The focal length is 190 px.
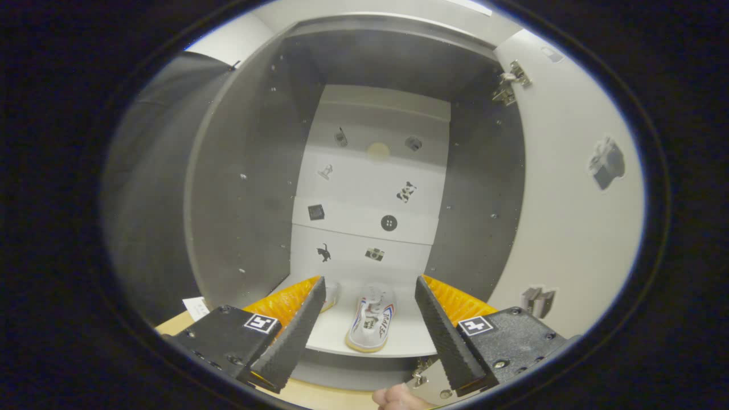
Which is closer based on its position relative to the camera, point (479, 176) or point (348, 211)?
point (479, 176)

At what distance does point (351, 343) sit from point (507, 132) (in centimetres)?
41.2

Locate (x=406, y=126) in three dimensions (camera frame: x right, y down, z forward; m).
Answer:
(0.087, -0.232, 0.393)

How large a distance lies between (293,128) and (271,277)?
0.346 meters

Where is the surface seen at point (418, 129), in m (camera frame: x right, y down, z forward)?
(0.115, -0.226, 0.393)

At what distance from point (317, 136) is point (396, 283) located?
442mm

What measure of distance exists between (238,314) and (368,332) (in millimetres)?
219

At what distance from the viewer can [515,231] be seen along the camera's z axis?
0.520 feet

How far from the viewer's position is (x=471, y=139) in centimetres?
28.7

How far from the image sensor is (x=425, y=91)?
14.44 inches

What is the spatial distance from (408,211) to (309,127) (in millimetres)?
325

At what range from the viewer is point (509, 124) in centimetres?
17.0

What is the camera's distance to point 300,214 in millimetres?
404

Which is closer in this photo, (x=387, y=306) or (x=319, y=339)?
(x=319, y=339)

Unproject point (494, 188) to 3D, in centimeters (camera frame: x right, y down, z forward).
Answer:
(17.1, -3.8, 21.5)

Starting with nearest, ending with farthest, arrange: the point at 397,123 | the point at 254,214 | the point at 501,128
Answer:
the point at 501,128 → the point at 254,214 → the point at 397,123

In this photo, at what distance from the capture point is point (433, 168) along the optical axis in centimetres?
39.8

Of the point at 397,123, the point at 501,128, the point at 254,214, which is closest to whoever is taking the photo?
the point at 501,128

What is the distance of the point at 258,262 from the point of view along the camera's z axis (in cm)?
27.8

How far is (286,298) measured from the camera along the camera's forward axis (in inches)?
4.17

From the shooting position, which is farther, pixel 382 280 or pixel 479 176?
pixel 382 280

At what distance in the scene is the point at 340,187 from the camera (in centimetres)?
40.1

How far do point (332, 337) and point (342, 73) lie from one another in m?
0.636
